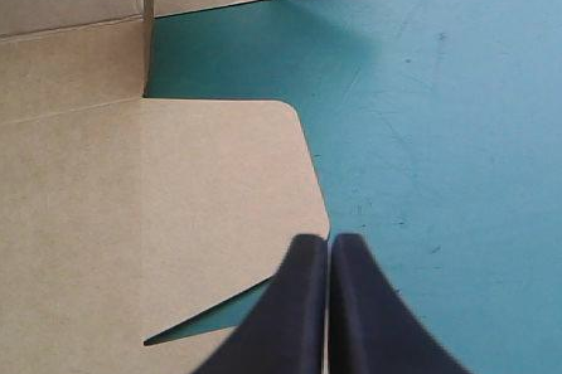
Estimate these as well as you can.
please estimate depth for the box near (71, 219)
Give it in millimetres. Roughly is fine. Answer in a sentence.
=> It's about 337 mm away.
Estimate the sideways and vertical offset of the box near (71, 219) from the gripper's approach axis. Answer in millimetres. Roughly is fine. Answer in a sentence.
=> Go 136 mm left and 99 mm down.
